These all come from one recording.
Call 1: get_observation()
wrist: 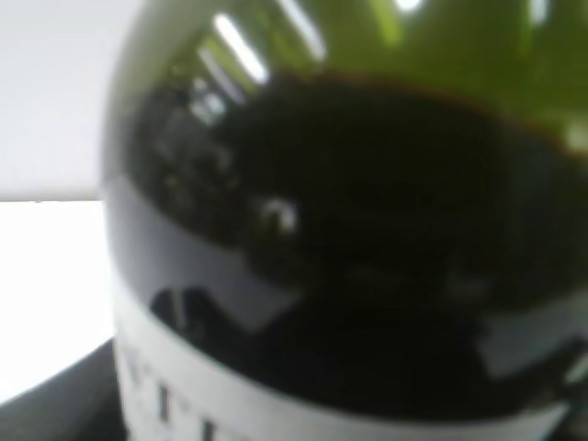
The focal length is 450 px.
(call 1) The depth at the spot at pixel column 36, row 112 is 258 mm.
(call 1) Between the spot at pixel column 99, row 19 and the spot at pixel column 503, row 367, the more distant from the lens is the spot at pixel column 99, row 19.
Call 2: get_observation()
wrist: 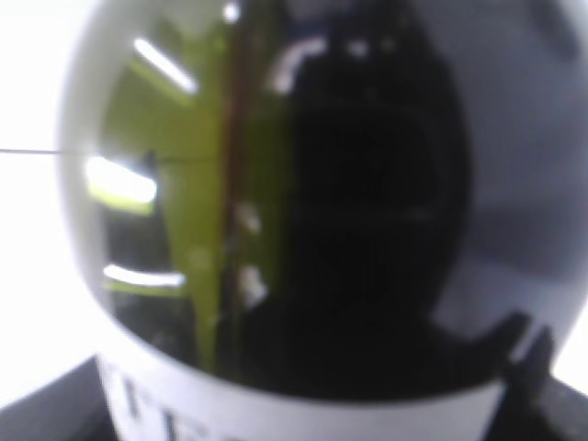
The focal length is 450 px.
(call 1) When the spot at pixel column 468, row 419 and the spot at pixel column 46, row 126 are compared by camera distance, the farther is the spot at pixel column 46, row 126.
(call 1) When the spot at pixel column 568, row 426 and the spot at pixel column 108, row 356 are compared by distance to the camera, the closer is the spot at pixel column 568, row 426.
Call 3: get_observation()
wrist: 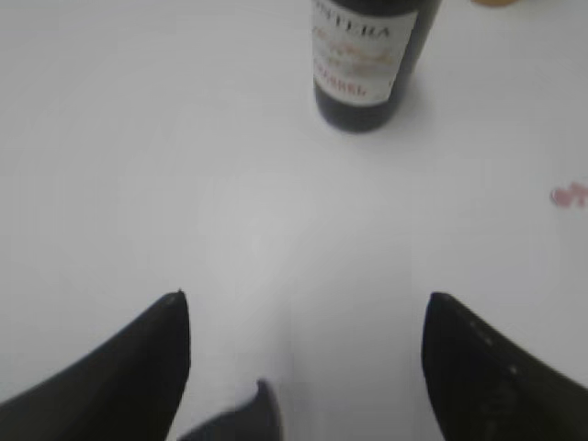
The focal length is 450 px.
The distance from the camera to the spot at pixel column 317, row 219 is 272 mm.
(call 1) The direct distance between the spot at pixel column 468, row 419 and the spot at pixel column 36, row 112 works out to 264 mm.
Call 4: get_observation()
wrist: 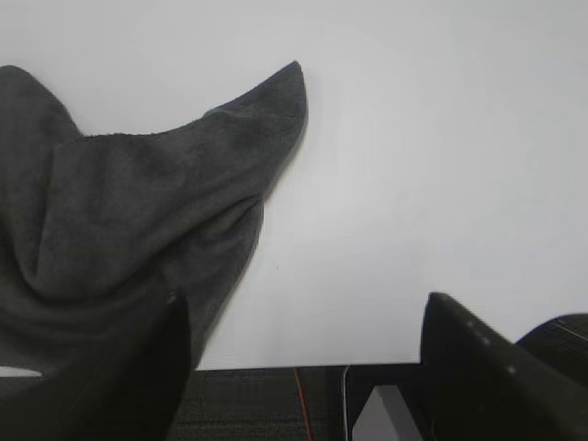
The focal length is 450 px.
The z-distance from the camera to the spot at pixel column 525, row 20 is 265 mm.
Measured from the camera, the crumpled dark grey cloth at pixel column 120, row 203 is 239 mm away.
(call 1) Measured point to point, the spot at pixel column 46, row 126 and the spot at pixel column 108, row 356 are 220 mm apart.
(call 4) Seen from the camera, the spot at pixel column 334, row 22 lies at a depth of 267 mm.
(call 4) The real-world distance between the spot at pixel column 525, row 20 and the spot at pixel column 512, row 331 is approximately 177 mm.
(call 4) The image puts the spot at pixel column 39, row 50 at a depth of 268 mm.
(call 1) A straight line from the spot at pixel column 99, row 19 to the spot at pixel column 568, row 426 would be 261 mm long.
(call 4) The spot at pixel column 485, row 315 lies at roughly 240 mm from the camera.
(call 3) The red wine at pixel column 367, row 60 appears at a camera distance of 204 mm.
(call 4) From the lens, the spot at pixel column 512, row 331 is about 237 mm away.
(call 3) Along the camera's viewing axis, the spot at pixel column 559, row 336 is 251 mm out.
